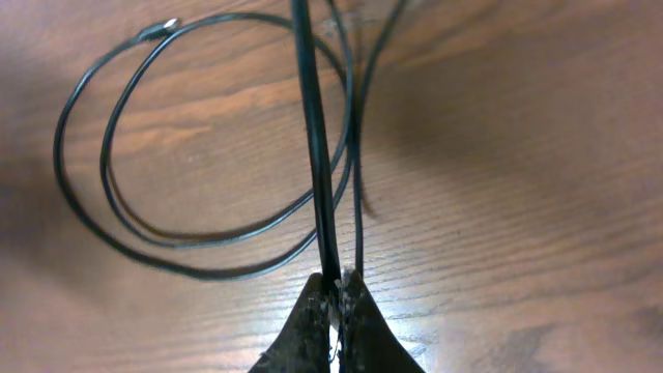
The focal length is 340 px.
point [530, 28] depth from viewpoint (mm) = 211
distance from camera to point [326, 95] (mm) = 235
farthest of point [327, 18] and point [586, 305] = point [327, 18]
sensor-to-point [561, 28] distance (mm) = 208
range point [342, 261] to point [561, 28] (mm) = 204
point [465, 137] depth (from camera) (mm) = 217
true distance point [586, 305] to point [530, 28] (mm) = 174
